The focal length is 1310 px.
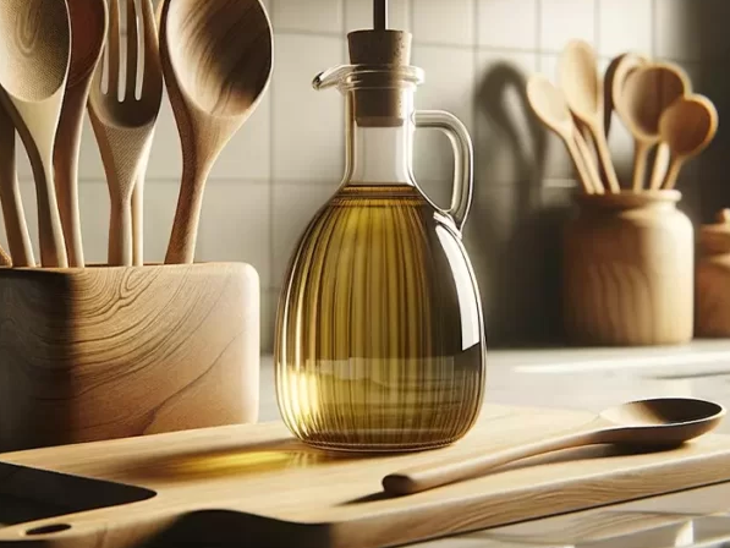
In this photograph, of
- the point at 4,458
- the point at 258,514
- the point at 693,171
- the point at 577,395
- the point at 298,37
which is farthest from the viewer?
the point at 693,171

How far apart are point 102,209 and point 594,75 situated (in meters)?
0.80

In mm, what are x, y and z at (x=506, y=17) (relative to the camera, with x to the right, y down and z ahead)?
(209, -377, 1909)

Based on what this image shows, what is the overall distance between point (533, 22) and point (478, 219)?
317 mm

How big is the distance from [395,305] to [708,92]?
1.59m

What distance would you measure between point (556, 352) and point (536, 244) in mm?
274

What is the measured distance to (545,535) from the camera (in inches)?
24.4

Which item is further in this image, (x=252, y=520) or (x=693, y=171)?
(x=693, y=171)

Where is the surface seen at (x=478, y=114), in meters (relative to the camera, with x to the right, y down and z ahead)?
(0.16, -0.23, 1.88)

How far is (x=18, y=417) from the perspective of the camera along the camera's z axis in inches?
31.1

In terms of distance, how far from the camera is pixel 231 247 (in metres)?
1.65

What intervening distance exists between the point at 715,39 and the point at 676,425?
1568mm

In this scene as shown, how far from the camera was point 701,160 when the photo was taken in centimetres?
215

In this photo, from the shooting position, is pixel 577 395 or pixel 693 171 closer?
pixel 577 395

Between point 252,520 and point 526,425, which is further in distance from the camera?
point 526,425

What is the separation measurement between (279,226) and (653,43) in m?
0.76

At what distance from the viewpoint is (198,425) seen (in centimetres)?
85

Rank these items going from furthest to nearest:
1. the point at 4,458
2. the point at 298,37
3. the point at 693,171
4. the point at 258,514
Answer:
the point at 693,171 > the point at 298,37 > the point at 4,458 > the point at 258,514

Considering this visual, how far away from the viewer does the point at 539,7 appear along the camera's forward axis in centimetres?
195

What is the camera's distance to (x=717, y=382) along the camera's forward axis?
4.38 feet

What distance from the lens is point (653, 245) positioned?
1.79 metres

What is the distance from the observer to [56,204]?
2.76 ft

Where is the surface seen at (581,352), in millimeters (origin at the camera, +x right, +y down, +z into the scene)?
(285, 104, 1717)
